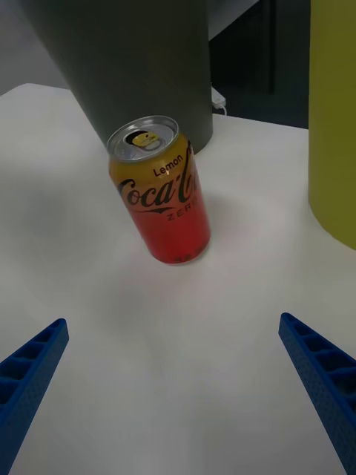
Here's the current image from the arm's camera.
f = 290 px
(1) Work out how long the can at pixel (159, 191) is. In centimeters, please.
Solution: 13.4
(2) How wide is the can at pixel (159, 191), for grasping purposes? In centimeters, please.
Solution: 6.3
